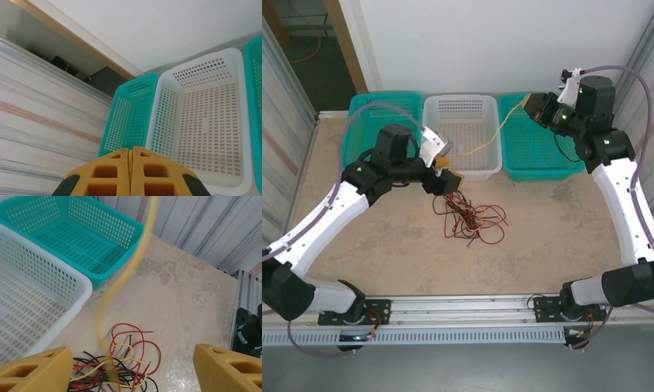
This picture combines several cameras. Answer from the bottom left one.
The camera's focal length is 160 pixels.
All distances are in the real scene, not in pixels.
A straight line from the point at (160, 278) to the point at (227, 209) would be 0.335 metres long.
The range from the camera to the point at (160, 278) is 0.526 metres.
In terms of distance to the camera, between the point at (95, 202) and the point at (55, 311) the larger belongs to the point at (95, 202).
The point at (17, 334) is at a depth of 0.334 metres.
